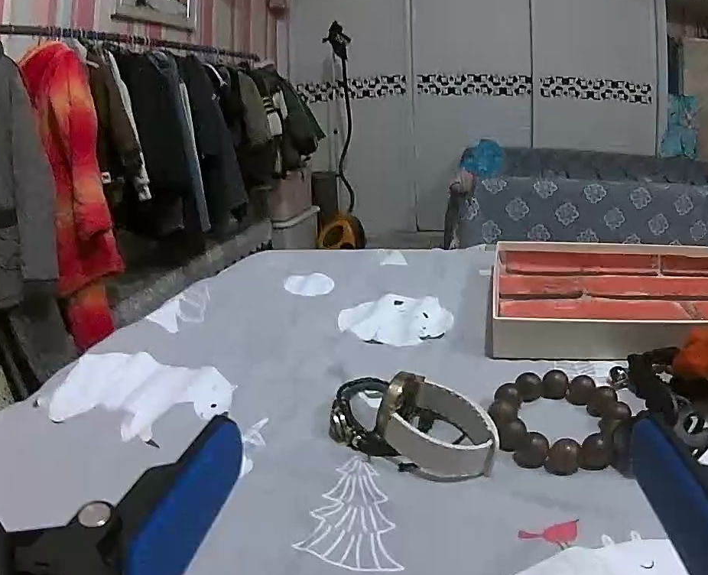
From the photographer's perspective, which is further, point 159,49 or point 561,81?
point 561,81

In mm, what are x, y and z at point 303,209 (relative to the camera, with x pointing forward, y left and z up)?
(3222, 358, 537)

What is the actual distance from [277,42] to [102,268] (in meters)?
2.937

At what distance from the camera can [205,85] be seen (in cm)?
175.7

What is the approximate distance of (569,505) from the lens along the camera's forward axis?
201 millimetres

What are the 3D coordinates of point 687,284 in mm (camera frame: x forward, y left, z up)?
(450, -386, 2)

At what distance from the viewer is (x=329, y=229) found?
335.6cm

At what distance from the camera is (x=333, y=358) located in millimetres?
381

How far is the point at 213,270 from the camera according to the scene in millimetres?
2156

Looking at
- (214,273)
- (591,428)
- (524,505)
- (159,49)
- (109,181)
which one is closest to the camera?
(524,505)

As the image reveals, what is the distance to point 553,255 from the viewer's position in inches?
21.29

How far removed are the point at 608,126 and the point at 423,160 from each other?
1479mm

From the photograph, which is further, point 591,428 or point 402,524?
point 591,428

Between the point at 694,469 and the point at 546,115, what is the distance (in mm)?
3629

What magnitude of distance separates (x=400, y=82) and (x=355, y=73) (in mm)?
365

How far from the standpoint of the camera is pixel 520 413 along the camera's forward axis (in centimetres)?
28.6

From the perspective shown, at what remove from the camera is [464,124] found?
11.012ft

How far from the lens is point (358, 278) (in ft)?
1.825

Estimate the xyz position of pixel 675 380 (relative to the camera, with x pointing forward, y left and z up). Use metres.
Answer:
(0.263, -0.217, -0.066)

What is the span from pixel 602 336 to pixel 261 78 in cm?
235.3

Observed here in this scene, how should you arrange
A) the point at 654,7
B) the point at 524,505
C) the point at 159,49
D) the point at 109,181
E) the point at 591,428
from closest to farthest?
the point at 524,505 → the point at 591,428 → the point at 109,181 → the point at 159,49 → the point at 654,7

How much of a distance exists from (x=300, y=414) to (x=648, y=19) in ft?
12.645

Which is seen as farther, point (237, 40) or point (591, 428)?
point (237, 40)
